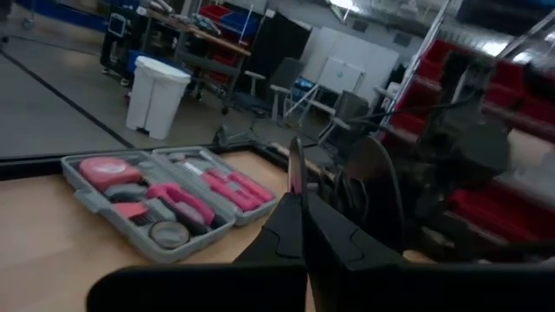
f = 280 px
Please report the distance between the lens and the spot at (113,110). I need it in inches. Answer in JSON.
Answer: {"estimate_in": 104.7}
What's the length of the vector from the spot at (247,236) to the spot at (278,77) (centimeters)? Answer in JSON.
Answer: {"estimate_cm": 288.1}
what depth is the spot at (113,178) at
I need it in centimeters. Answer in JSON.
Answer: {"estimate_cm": 34.1}
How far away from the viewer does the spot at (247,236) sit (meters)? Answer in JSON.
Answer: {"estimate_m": 0.390}
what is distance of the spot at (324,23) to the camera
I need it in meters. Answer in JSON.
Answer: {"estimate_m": 4.750}
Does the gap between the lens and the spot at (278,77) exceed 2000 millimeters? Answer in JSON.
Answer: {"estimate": true}
